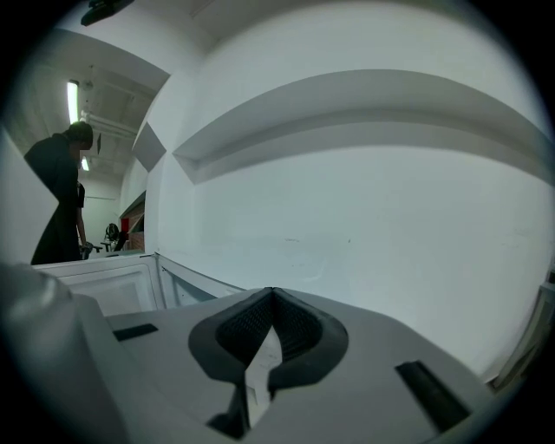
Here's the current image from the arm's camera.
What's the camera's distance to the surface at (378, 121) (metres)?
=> Estimated at 0.300 m.
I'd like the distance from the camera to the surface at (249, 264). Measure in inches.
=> Its depth is about 19.0 in.
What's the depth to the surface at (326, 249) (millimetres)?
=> About 370 mm from the camera.
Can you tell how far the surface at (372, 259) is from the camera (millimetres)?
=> Looks like 312 mm.
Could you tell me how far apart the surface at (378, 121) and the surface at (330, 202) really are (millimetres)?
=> 328 mm or so.
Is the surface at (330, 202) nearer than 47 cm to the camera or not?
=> yes
